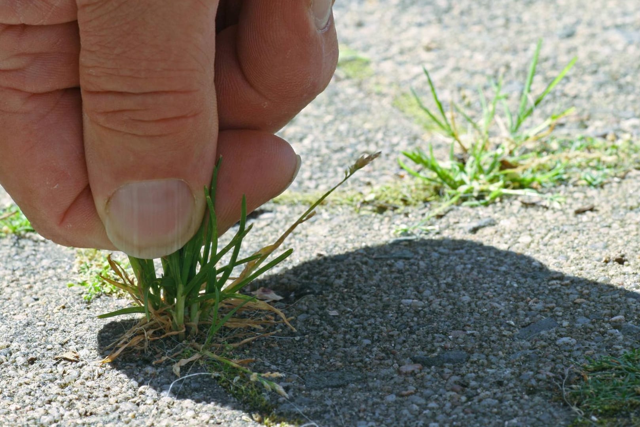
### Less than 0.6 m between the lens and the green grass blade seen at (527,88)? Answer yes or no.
yes

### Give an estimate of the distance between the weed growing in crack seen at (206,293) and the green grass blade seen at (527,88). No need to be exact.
approximately 0.12 m

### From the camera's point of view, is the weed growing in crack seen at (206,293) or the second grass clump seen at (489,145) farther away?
the second grass clump

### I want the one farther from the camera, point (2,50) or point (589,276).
point (589,276)

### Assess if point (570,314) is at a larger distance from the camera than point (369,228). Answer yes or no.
no

